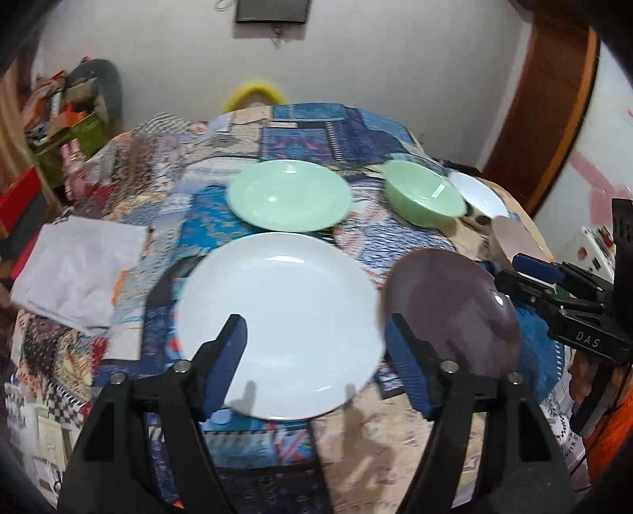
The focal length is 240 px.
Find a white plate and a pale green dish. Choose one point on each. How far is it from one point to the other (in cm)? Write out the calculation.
White plate: pixel (306, 302), depth ≈ 23.8 cm
Pale green dish: pixel (273, 195), depth ≈ 35.4 cm
Gap in the image plane ≈ 14.8 cm
Depth gap = 35.4 − 23.8 = 11.6 cm
Distance = √(gap in the image plane² + depth gap²) = √(14.8² + 11.6²) = 18.8 cm
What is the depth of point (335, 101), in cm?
136.3
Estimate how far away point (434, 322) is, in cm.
22.7
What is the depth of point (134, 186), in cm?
60.5
